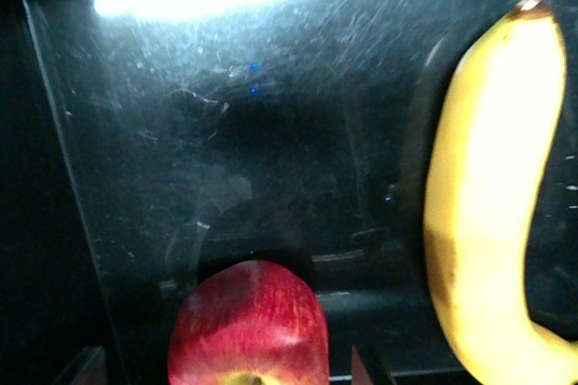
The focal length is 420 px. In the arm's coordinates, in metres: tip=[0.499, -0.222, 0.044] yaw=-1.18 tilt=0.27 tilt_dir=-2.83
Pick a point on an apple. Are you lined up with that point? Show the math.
Apple: at (248, 354)
Spot straight below the gripper: (231, 354)
Error right in the image ≈ 0.008 m
Error up in the image ≈ 0.009 m
Image right, in the arm's axes = (cos(yaw), sin(yaw)) = (cos(-1.18), sin(-1.18)) = (0.381, -0.925)
Image up, in the arm's axes = (-sin(yaw), cos(yaw)) = (0.925, 0.381)
Move = error right * image right + error up * image up = 0.008 * (0.381, -0.925) + 0.009 * (0.925, 0.381) = (0.011, -0.004) m
New position = tip + move = (0.499, -0.222) + (0.011, -0.004) = (0.510, -0.226) m
Distance to move = sqrt(0.011^2 + (-0.004)^2) = 0.012 m
Lined up (within 0.02 m)? 0.012 < 0.02, so yes
